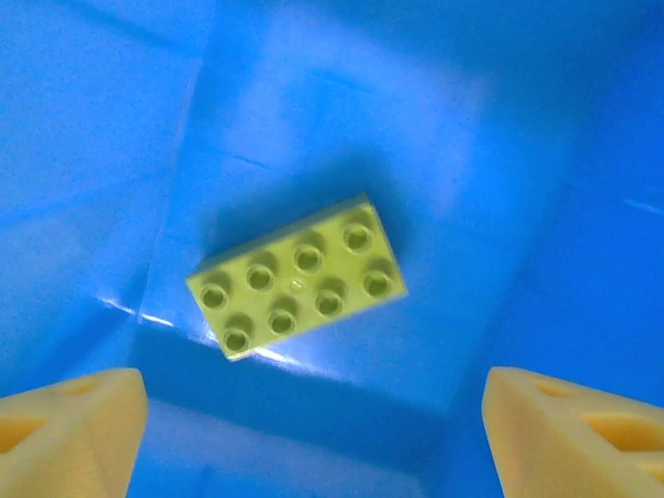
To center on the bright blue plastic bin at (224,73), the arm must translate left.
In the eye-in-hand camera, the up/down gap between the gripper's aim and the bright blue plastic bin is 0.054 m up.
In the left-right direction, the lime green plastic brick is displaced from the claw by 0.004 m to the right.
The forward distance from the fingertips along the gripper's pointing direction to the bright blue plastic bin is 0.083 m.
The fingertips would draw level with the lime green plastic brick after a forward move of 0.054 m.
